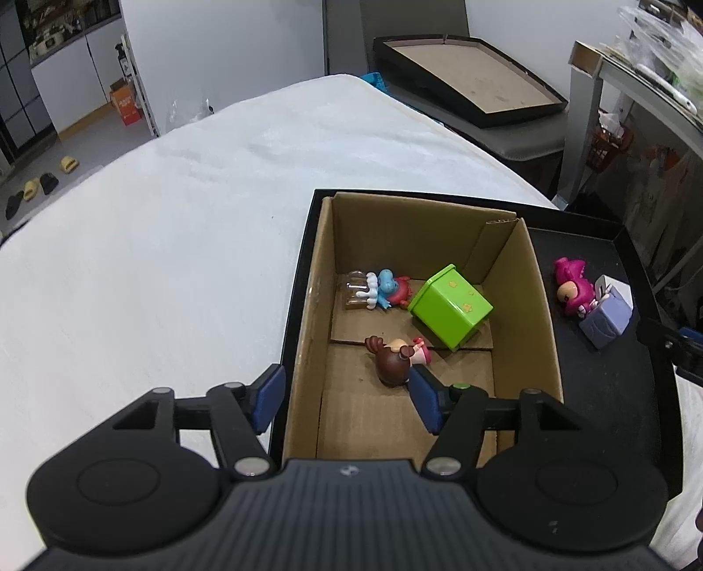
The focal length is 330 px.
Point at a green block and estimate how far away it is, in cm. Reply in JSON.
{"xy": [447, 304], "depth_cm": 21.9}
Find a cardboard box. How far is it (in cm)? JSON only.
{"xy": [342, 413], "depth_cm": 22.2}
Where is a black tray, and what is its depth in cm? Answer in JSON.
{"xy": [611, 395], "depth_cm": 22.4}
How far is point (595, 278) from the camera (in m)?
0.292
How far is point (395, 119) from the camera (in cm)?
45.2
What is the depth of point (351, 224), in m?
0.238
